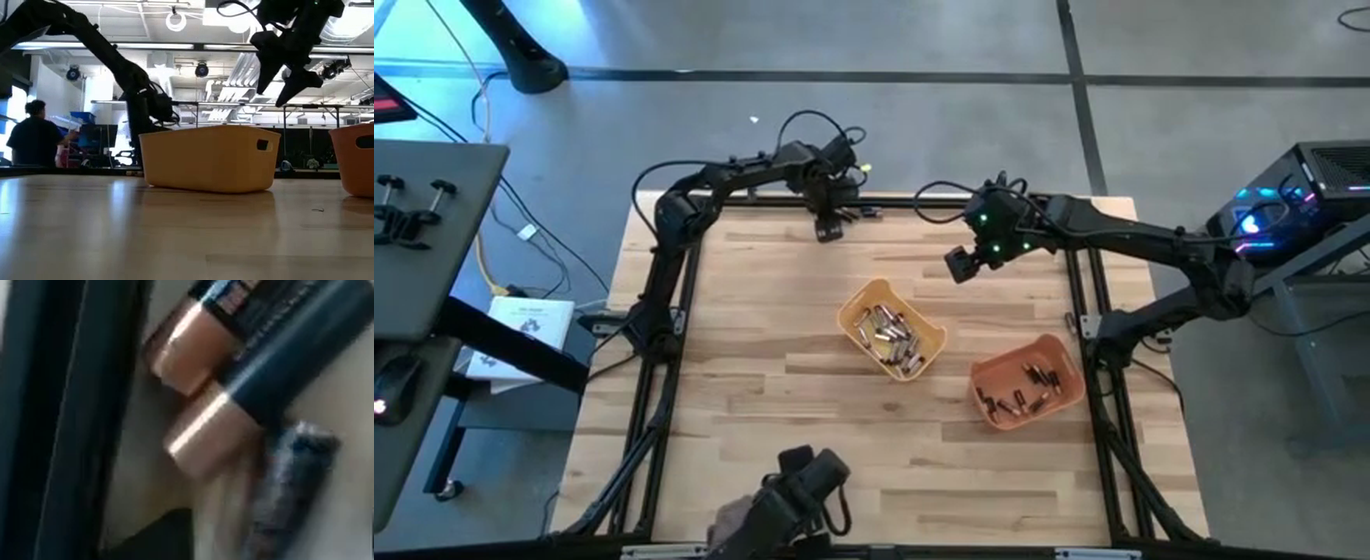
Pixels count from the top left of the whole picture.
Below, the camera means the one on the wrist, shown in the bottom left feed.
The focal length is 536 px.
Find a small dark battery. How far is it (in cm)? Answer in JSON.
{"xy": [279, 496], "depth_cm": 10.4}
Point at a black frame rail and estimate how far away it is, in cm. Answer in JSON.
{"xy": [78, 355], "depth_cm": 9.6}
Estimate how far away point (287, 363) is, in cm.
9.6
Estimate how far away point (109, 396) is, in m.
0.10
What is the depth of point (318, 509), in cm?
11.4
